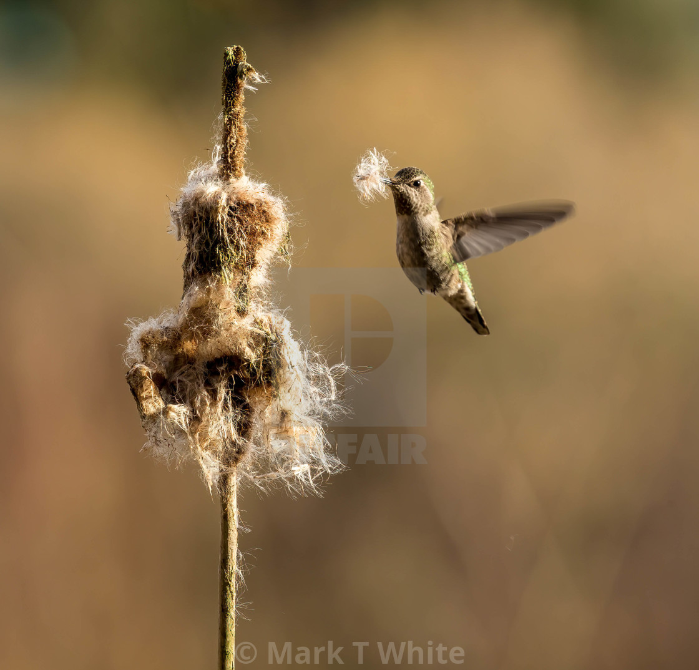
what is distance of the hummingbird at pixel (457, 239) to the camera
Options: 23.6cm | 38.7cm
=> 38.7cm
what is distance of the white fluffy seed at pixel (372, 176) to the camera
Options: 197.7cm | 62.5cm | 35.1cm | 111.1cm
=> 35.1cm
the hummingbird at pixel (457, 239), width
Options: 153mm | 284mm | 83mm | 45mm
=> 83mm
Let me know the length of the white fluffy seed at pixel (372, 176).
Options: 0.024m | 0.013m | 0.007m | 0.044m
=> 0.024m
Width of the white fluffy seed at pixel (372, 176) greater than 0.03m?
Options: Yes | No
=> No
